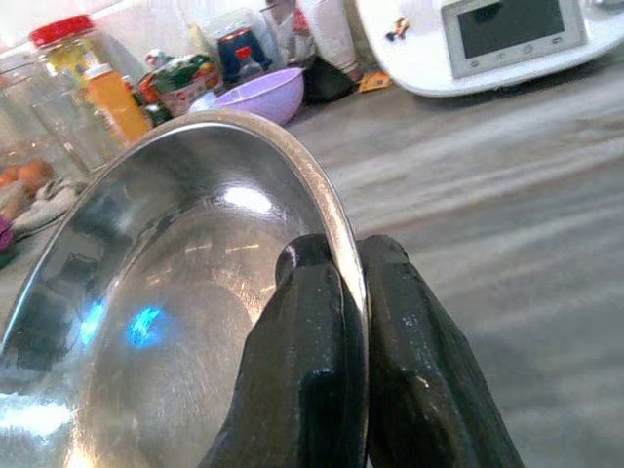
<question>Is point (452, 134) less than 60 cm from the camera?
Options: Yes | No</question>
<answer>Yes</answer>
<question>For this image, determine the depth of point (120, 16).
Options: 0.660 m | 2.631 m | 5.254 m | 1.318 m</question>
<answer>0.660 m</answer>
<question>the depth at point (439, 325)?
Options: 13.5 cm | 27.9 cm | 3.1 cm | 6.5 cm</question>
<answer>6.5 cm</answer>
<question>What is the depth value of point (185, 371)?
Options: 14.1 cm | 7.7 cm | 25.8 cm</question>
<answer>14.1 cm</answer>
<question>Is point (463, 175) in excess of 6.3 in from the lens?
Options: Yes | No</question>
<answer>Yes</answer>
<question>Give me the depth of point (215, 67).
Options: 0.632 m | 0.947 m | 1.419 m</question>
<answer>0.632 m</answer>
